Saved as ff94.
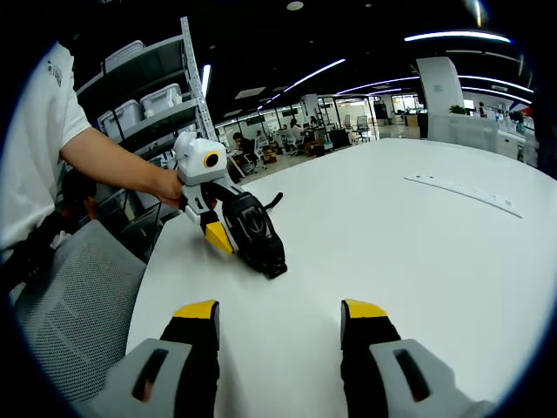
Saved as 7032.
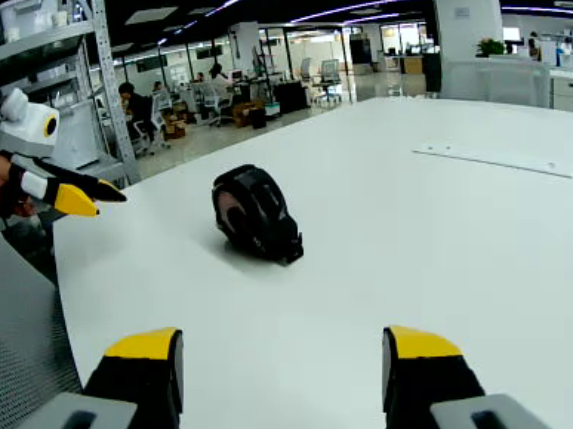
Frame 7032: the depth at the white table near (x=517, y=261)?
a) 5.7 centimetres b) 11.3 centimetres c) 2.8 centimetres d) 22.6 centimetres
d) 22.6 centimetres
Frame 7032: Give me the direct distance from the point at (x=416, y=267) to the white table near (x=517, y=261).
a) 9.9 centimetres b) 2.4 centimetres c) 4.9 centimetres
a) 9.9 centimetres
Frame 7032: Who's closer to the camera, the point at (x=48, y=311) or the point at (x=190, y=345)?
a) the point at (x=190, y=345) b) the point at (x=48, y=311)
a) the point at (x=190, y=345)
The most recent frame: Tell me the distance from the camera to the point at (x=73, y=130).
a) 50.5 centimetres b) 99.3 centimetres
b) 99.3 centimetres
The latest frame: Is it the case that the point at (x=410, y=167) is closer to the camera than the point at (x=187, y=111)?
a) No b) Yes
b) Yes
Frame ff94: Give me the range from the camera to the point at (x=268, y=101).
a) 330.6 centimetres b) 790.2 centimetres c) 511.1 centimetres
c) 511.1 centimetres
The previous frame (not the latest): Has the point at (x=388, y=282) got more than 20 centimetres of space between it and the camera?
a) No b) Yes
a) No
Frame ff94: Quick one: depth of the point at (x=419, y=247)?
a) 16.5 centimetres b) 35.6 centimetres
a) 16.5 centimetres
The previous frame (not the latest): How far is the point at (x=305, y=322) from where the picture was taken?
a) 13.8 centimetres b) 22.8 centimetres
a) 13.8 centimetres
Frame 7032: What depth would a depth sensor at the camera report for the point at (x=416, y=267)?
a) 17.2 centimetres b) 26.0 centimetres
b) 26.0 centimetres
